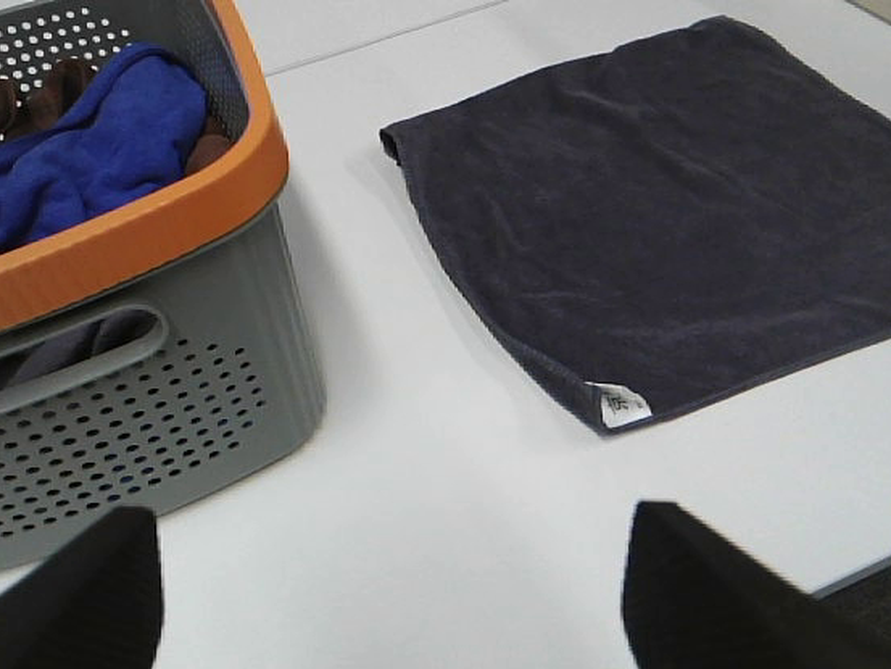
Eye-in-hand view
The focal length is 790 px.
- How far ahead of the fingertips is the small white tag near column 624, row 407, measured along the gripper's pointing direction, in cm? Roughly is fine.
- 29 cm
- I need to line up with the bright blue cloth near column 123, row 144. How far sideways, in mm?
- left by 162 mm
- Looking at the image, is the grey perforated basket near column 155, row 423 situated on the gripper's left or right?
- left
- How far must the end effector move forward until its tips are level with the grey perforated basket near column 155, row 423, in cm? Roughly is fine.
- 23 cm
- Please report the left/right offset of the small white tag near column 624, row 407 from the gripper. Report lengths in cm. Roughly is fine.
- right by 13 cm
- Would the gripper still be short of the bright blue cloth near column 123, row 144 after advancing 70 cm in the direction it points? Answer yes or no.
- no
